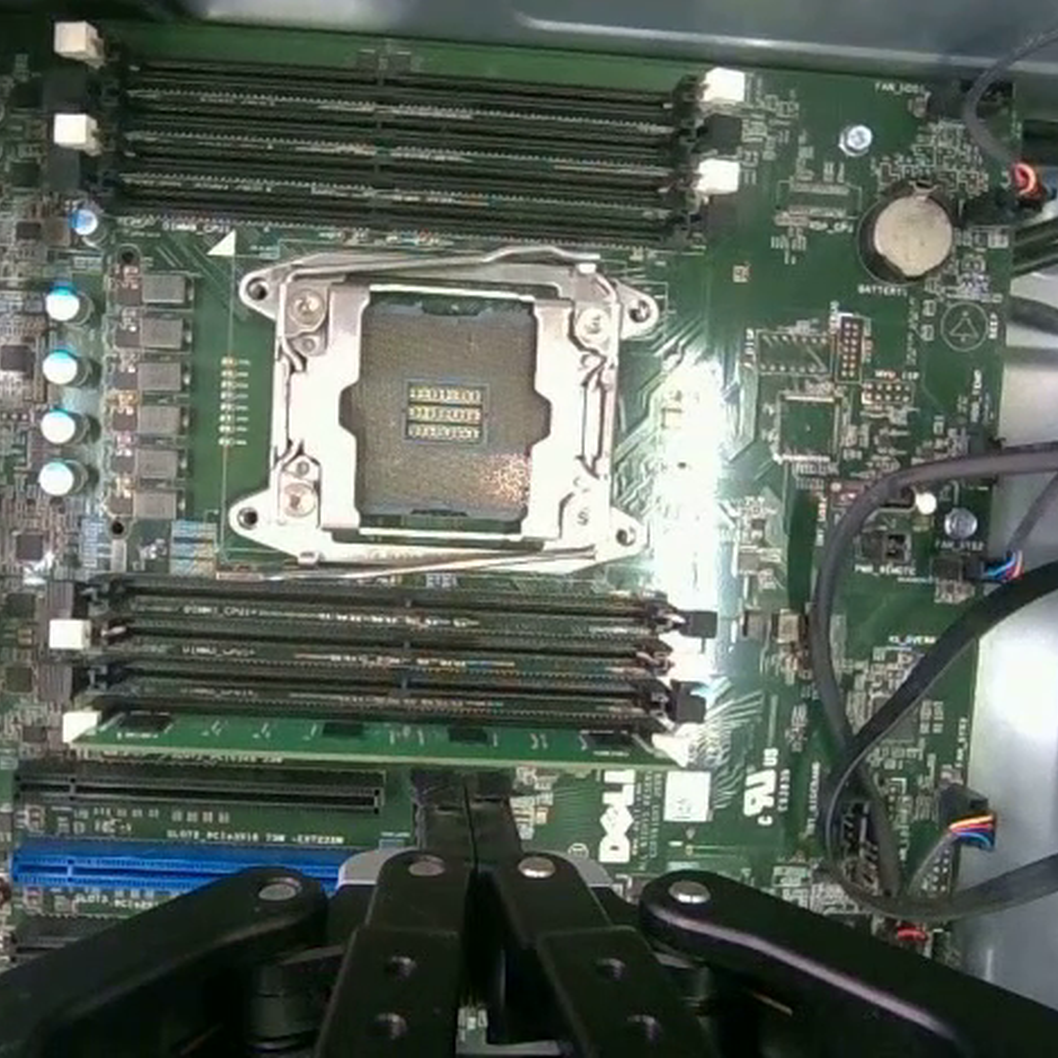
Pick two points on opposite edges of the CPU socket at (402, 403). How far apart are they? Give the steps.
Physical span ~ 8.2 cm
Opposite edges: (273, 399), (611, 412)
Span in the image = sqrt((611 - 273)**2 + (412 - 399)**2) = 338 px
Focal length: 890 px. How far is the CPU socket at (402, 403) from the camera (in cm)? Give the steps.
Distance = focal length * physical span / span in the image = 890 * 8.2 / 338 = 21.6 cm
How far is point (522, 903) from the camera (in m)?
0.10
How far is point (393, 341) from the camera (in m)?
0.22
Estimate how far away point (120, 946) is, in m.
0.09
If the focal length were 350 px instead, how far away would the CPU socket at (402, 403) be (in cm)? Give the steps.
Distance = focal length * physical span / span in the image = 350 * 8.2 / 338 = 8.5 cm
